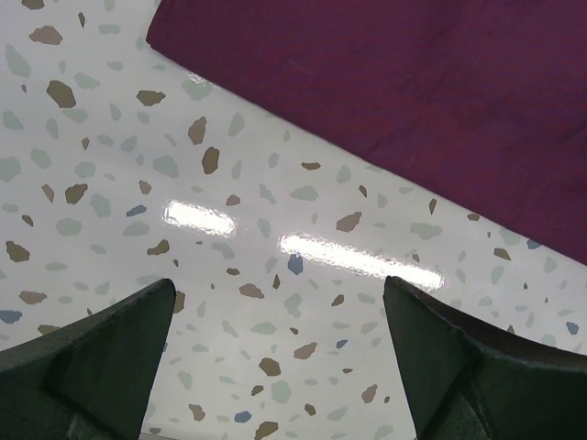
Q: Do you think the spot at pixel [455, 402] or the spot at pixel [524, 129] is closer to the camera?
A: the spot at pixel [455, 402]
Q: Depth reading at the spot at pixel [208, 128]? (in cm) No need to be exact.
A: around 26 centimeters
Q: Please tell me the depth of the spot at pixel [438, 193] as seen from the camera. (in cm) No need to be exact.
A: around 28 centimeters
